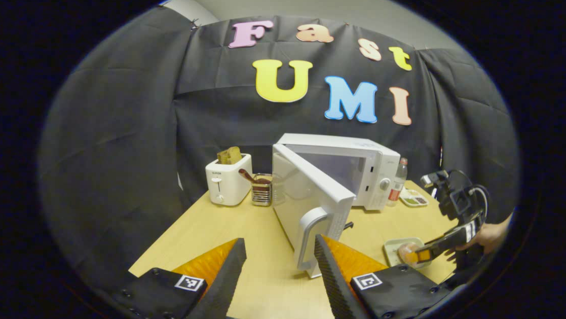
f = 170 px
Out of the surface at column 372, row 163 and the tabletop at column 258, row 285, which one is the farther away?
the surface at column 372, row 163
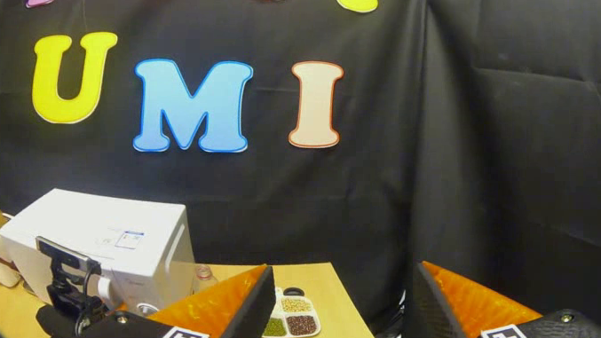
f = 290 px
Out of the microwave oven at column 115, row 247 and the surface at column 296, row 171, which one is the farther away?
the surface at column 296, row 171
